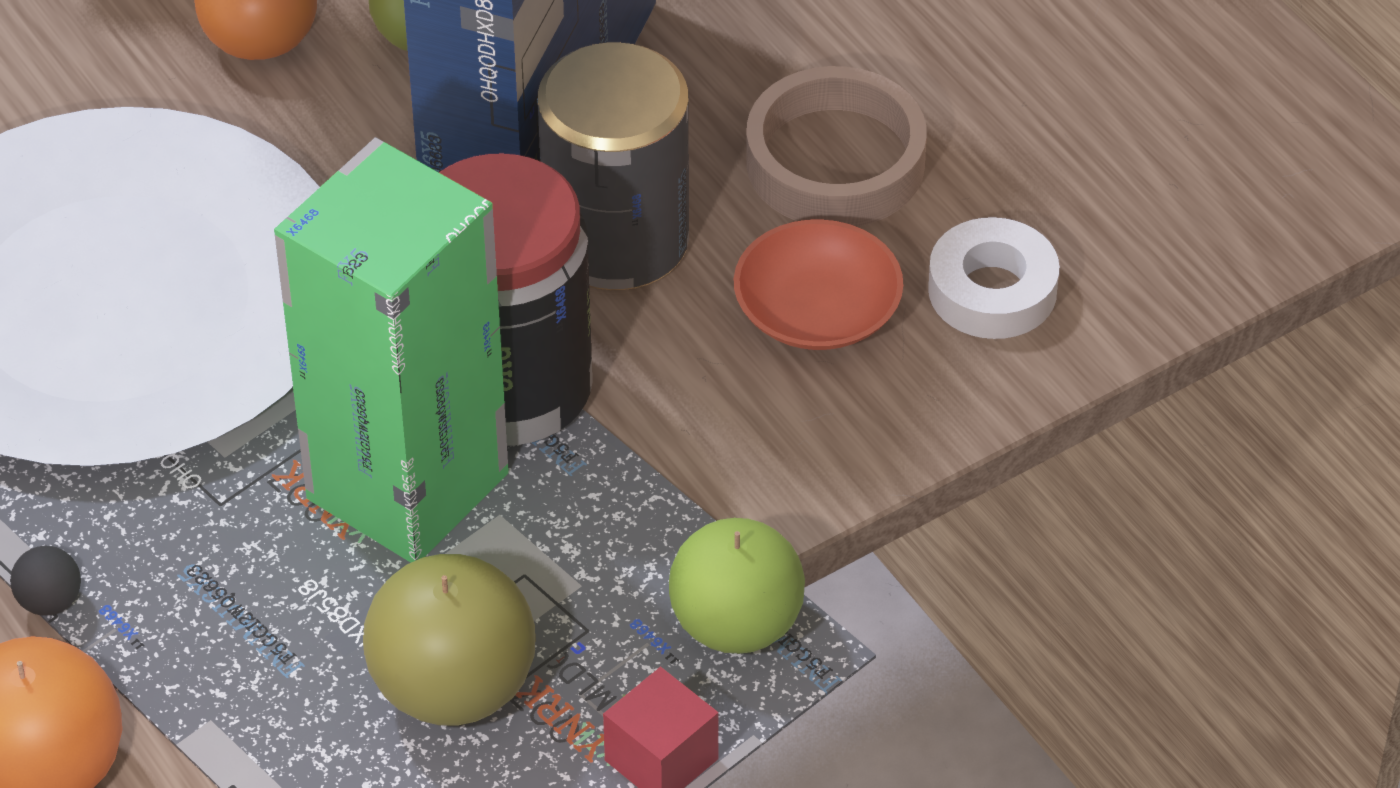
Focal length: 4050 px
Looking through the camera, the box at x=395, y=348 is about 1.81m away.
The plate at x=138, y=283 sits 2.04m from the camera.
The camera is separated from the ball at x=45, y=580 by 1.89m.
From the viewpoint of this photo, the point at x=618, y=583 is 1.92m away.
The image puts the point at x=666, y=125 at a depth of 1.97m.
The z-distance from the camera to the point at x=280, y=190 is 2.07m.
The camera is separated from the point at x=898, y=273 by 2.03m.
